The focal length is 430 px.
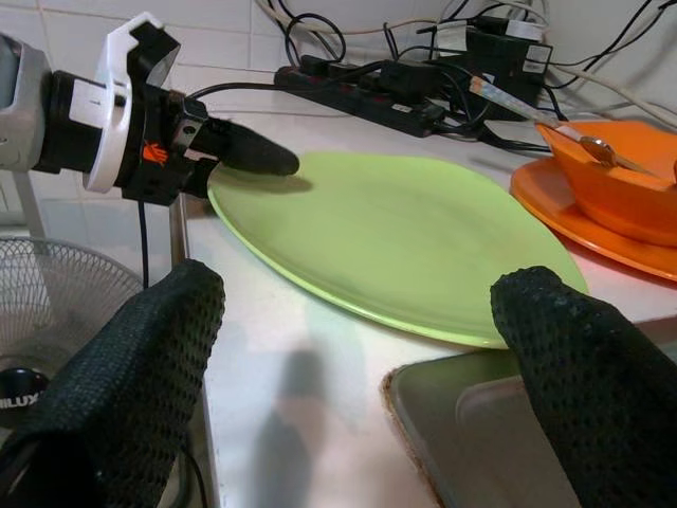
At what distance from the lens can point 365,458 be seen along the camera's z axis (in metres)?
0.148

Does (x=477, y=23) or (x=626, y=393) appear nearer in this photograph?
(x=626, y=393)

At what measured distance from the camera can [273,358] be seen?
18.2cm

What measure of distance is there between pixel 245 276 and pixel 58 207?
657 millimetres

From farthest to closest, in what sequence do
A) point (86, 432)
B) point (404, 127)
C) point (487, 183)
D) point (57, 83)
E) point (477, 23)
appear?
1. point (477, 23)
2. point (404, 127)
3. point (487, 183)
4. point (57, 83)
5. point (86, 432)

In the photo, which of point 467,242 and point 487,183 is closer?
point 467,242

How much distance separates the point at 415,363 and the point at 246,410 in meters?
0.072

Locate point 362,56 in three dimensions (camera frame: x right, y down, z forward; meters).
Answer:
(0.047, -0.330, 0.724)

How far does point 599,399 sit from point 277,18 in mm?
719

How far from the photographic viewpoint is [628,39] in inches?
21.27

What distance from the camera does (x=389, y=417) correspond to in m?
0.163

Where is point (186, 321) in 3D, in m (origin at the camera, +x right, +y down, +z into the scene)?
(-0.027, 0.013, 0.078)

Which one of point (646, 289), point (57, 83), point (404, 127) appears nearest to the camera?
point (57, 83)

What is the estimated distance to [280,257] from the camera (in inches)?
8.91

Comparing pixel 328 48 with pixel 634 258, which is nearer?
pixel 634 258

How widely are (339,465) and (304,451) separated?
0.043 ft

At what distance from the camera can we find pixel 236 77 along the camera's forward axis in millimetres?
639

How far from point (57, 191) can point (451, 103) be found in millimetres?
641

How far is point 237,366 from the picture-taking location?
17.6 cm

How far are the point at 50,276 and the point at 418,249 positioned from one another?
0.654m

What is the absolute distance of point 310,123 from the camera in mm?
487

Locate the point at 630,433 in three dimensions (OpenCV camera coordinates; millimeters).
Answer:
(43, 27, 60)

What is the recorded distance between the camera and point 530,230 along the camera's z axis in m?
0.289
